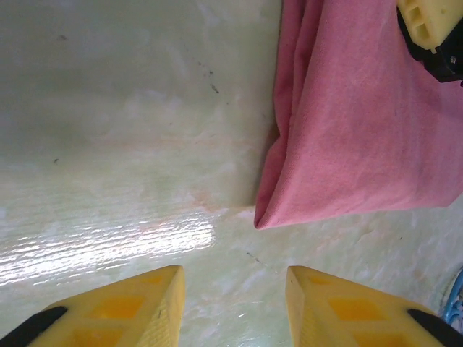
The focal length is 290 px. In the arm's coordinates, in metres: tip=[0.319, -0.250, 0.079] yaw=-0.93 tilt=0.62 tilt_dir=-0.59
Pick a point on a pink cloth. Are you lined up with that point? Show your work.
Pink cloth: at (370, 140)
Spot straight below the gripper: (166, 198)
Error right in the image ≈ 0.114 m
Error up in the image ≈ 0.025 m
Image right, in the arm's axes = (cos(yaw), sin(yaw)) = (cos(-0.93), sin(-0.93)) = (0.598, -0.802)
Image up, in the arm's axes = (-sin(yaw), cos(yaw)) = (0.802, 0.598)
Move = error right * image right + error up * image up = 0.114 * (0.598, -0.802) + 0.025 * (0.802, 0.598) = (0.088, -0.076) m
Goal = tip + move = (0.319, -0.250) + (0.088, -0.076) = (0.407, -0.326) m
Length of the move = sqrt(0.088^2 + (-0.076)^2) = 0.116 m
Lined up (within 0.02 m)? 0.116 >= 0.02, so no
